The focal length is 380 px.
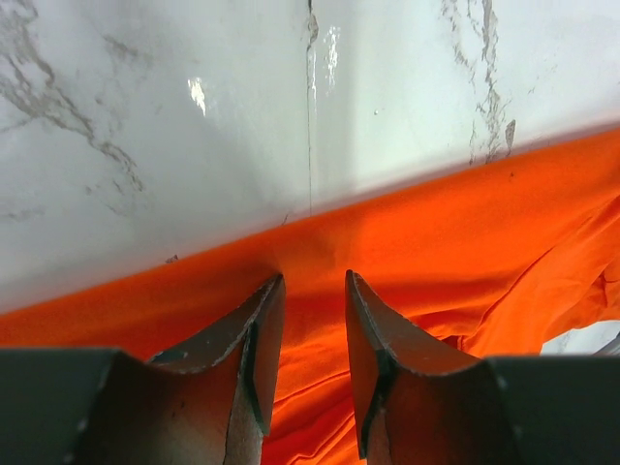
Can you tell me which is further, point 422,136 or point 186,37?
point 422,136

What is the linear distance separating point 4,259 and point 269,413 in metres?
0.09

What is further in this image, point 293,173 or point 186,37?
point 293,173

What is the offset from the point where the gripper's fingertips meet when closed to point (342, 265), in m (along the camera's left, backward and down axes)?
(-0.013, -0.011, -0.005)

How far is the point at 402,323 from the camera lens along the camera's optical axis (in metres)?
0.10

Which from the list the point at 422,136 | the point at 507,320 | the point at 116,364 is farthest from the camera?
the point at 507,320

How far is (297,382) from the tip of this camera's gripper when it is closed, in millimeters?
62

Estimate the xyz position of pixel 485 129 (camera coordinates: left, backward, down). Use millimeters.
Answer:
(-78, -173, -48)

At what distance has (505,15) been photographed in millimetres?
146

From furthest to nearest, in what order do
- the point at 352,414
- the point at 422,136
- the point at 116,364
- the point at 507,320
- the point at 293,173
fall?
1. the point at 507,320
2. the point at 352,414
3. the point at 422,136
4. the point at 293,173
5. the point at 116,364

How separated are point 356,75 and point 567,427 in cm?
11.8

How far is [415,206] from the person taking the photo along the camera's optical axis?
16.6 centimetres

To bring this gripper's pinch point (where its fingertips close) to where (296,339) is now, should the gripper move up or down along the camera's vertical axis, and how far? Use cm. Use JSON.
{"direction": "down", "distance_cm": 2.7}

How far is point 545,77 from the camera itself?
0.580 ft

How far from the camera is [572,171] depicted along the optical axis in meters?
0.20

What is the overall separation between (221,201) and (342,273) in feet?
0.21

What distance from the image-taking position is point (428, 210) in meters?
0.17

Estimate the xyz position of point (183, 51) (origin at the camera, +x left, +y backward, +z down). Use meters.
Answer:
(0.034, -0.097, -0.047)

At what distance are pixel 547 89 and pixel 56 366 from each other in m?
0.22

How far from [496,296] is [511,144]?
0.09 meters

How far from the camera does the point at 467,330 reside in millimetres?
223

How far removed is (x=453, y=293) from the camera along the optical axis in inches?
8.04

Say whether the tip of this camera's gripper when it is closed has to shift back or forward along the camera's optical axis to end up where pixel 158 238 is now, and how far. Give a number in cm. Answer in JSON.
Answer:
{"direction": "back", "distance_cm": 3.1}

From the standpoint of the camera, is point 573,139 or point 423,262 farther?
point 573,139

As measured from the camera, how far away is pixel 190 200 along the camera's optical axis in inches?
4.63

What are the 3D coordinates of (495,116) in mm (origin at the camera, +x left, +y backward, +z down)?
(-82, -172, -54)

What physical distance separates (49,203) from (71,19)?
4.5 cm
